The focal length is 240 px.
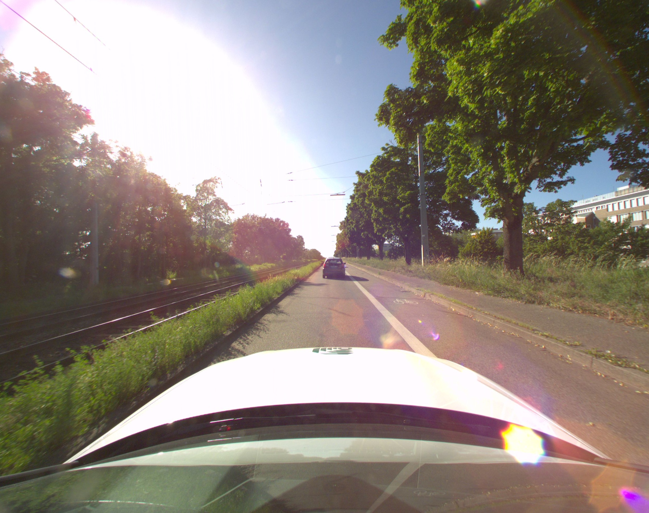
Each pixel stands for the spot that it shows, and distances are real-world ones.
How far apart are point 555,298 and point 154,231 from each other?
89.8 ft

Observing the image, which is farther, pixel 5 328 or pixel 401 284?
pixel 401 284

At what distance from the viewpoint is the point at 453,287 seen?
9.92 meters

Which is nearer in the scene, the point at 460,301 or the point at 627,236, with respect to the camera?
the point at 460,301

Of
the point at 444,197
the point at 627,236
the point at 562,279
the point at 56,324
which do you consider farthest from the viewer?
the point at 627,236

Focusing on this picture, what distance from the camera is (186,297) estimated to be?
10.6m

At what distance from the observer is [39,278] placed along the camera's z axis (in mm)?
20355

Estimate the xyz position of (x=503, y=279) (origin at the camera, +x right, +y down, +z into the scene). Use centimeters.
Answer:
(555, 78, 773)

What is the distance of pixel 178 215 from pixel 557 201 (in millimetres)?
55692

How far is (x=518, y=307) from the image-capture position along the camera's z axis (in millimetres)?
6205

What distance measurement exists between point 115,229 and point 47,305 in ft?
47.7

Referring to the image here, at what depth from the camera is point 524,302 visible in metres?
6.67

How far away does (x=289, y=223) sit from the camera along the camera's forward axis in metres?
74.7

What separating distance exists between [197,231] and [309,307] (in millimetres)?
30410

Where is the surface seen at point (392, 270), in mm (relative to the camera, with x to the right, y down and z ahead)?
(5481, 1348, 21093)

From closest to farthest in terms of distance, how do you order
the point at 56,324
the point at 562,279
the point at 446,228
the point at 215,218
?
the point at 56,324
the point at 562,279
the point at 446,228
the point at 215,218

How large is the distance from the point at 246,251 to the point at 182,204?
4999 cm

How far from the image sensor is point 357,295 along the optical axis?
934cm

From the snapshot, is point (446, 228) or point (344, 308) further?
point (446, 228)

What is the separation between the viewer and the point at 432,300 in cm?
832

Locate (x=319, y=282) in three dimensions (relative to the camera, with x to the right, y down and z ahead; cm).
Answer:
(-60, 162, 1450)

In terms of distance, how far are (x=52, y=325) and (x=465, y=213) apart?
71.6ft

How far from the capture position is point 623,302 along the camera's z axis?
204 inches
